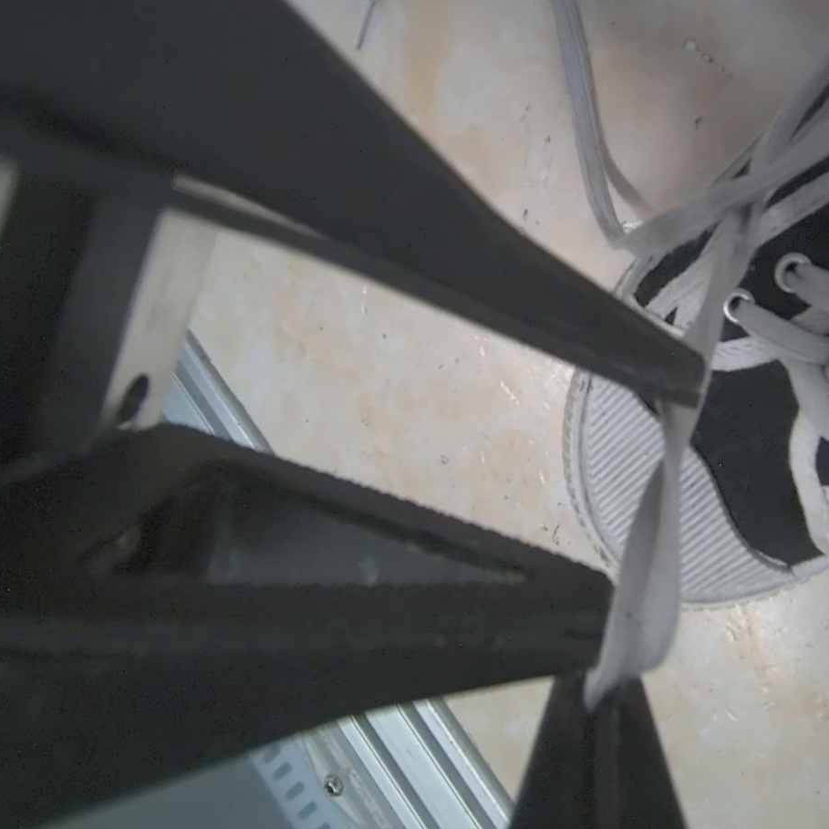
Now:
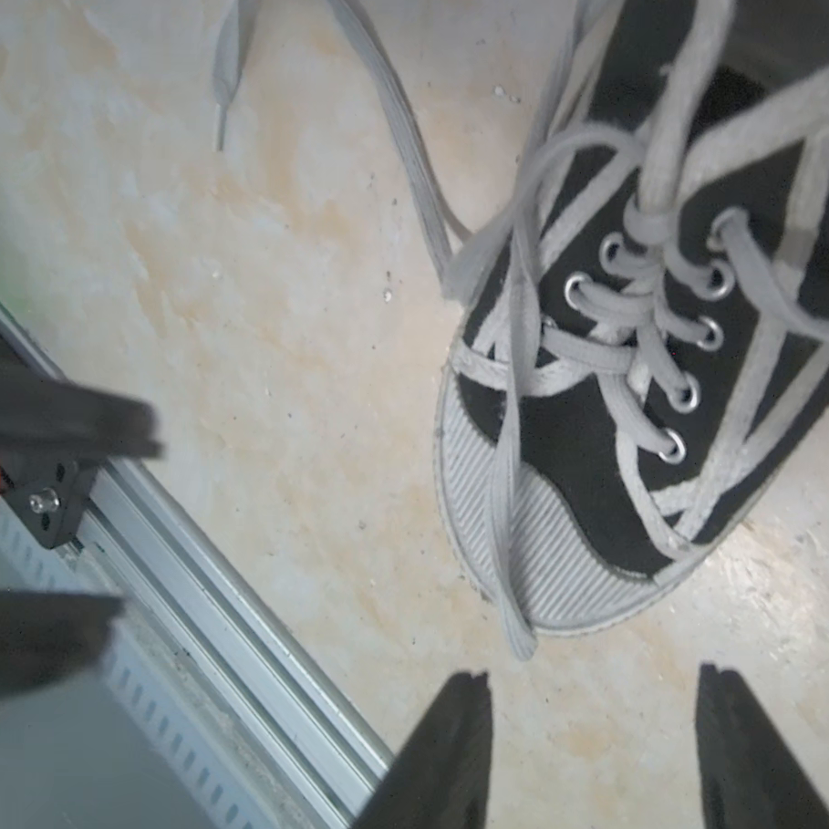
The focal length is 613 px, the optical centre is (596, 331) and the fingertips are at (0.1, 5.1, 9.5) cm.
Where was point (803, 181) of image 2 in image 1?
out of view
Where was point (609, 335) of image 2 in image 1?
[818, 323]
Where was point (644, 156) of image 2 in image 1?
out of view
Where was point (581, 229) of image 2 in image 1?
[814, 210]
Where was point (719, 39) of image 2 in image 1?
out of view
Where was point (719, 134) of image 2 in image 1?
out of view
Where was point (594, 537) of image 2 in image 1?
[740, 519]
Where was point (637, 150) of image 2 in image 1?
out of view
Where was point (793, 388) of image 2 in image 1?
out of view
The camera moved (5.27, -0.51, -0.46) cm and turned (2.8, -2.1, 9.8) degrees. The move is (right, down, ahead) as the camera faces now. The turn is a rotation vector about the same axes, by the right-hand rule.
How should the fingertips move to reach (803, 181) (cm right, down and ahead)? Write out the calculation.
In image 1: out of view, so can't triangulate
Estimated depth: about 9.9 cm
Right of the camera = (x - centre x) * depth / focal length = (803 - 596) * 9.9 / 613 = 3.3 cm
Down from the camera = (y - centre y) * depth / focal length = (181 - 331) * 9.9 / 613 = -2.4 cm
Offset = (right, down, depth) - fingertips = (3.3, -2.4, 9.9) - (0.1, 5.1, 9.5) = (3.2, -7.5, 0.4) cm
Would closing now pinch that exact spot? no
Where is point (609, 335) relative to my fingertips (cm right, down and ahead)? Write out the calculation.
In image 1: (818, 323)
Lens distortion: small
Without the rotation = (818, 323) rotated by (-2.8, 2.1, -9.8) degrees = (841, 313)
Disparity in x = 841 - 609 = 232 px
Pixels from centre = 841 - 596 = 245 px
Depth = (focal length * move right - pixels from centre * move ahead) / disparity = (613 * 5.27 - 245 * (-0.46)) / 232 = (3230.51 - (-112.7)) / 232 = 3343.21 / 232 = 14.4 cm
Right of the camera = (x - centre x) * depth / focal length = (609 - 596) * 14.4 / 613 = 0.3 cm
Down from the camera = (y - centre y) * depth / focal length = (335 - 331) * 14.4 / 613 = 0.1 cm
Offset = (right, down, depth) - fingertips = (0.3, 0.1, 14.4) - (0.1, 5.1, 9.5) = (0.2, -5.0, 4.9) cm
Would closing now pinch that exact spot? no
